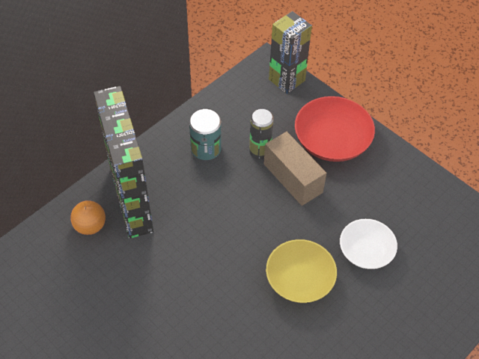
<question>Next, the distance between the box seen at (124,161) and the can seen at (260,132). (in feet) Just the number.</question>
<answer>1.3</answer>
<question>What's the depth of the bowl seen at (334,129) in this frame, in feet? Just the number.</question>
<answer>6.2</answer>
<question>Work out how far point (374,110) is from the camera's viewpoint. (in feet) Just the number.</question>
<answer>9.5</answer>
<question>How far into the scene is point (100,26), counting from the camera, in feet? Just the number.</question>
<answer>6.7</answer>
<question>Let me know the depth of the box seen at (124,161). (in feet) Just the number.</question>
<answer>4.9</answer>
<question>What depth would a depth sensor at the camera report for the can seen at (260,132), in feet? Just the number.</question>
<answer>5.8</answer>
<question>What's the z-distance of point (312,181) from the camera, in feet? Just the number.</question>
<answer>5.6</answer>
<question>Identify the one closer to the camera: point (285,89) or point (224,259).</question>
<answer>point (224,259)</answer>
